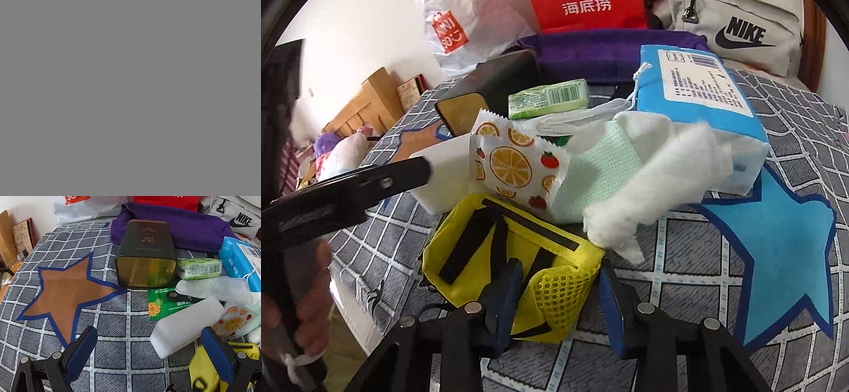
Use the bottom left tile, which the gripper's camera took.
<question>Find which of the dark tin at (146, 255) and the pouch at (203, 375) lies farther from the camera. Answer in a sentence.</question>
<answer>The dark tin is the more distant one.</answer>
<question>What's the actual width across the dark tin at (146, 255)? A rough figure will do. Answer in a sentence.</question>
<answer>That'd be about 3 inches.</answer>
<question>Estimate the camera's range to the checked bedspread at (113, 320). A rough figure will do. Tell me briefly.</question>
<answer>About 6 inches.</answer>
